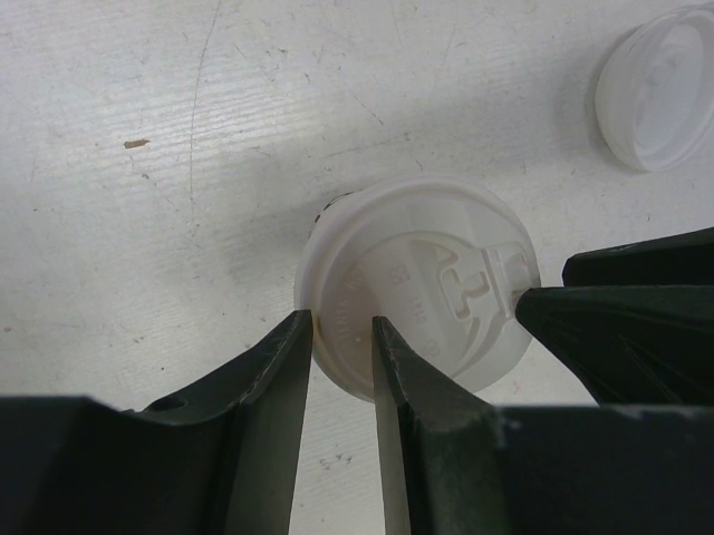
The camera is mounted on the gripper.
How much farther than the surface at (422,406) is the surface at (211,101) from the camera? Reply in plain English. -> Measured from the camera, the surface at (211,101) sits behind the surface at (422,406) by 15.5 cm.
Along the viewing direction, how far away is the surface at (687,376)? Reply in plain English. -> The depth of the surface at (687,376) is 10.4 cm.
Would you say the surface at (661,212) sits under 20 cm away from the camera? Return a boolean. -> false
How long would a straight line from the surface at (117,66) to the surface at (192,370) be? Reply in plain English. -> In the real scene, the surface at (117,66) and the surface at (192,370) are separated by 17.0 cm, point to point.
Given 50 cm, is the surface at (117,66) nearer the camera than that? Return a boolean. -> true
Estimate the camera's range to the surface at (266,36). Reply in plain English. -> The surface at (266,36) sits 22.6 cm from the camera.
Need depth of the surface at (192,370) from the camera. Reply in plain English. -> From the viewpoint of this photo, the surface at (192,370) is 26.3 cm away.
